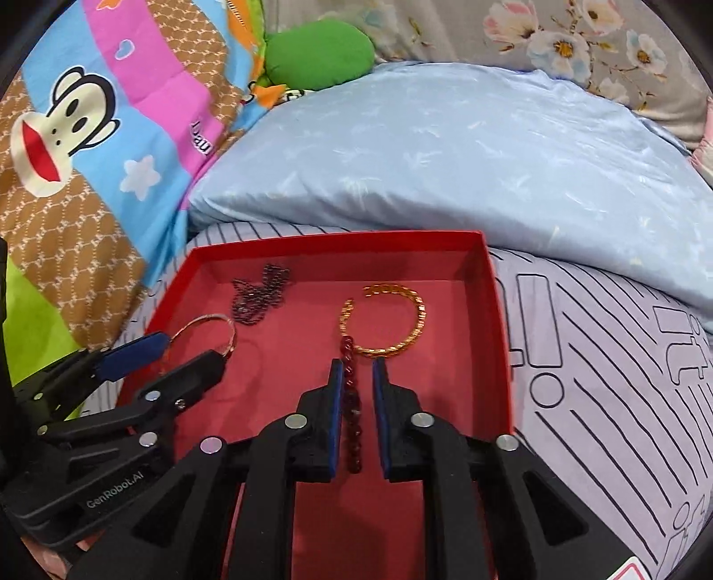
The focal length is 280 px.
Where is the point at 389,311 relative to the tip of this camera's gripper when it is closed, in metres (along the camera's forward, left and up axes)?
(0.065, -0.021, 0.029)

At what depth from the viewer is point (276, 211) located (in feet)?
0.920

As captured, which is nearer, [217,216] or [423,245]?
[423,245]

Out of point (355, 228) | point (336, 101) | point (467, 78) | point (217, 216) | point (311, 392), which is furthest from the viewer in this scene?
point (467, 78)

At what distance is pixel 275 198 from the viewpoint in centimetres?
27.0

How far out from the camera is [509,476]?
52 mm

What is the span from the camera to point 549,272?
0.601 ft

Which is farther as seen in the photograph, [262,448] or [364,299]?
[364,299]

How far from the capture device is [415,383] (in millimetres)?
160

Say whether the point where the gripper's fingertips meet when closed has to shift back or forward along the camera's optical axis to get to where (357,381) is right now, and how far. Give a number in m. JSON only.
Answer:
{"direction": "forward", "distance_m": 0.039}

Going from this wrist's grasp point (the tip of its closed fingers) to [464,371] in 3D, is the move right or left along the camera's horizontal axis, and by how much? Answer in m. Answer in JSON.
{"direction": "right", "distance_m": 0.065}

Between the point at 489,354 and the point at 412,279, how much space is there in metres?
0.087

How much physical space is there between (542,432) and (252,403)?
0.188 m

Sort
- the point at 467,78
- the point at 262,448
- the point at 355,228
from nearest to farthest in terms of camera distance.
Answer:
the point at 262,448 → the point at 355,228 → the point at 467,78

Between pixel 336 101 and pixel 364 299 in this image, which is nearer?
pixel 364 299

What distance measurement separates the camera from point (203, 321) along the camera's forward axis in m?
0.223

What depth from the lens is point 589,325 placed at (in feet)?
0.496

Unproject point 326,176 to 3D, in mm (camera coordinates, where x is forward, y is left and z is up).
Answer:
(257, 31, 124)

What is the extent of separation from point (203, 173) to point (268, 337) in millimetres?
322

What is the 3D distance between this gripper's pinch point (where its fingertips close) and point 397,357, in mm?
50

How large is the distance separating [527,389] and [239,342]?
0.208 metres

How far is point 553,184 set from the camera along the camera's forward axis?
0.673ft

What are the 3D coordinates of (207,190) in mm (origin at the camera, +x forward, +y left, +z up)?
(318, 206, 151)

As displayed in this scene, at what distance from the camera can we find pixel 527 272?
188 millimetres

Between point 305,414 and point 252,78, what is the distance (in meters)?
0.699

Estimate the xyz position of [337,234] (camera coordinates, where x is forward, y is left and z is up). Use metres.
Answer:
(0.182, 0.014, 0.044)

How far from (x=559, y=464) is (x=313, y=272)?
0.723 feet
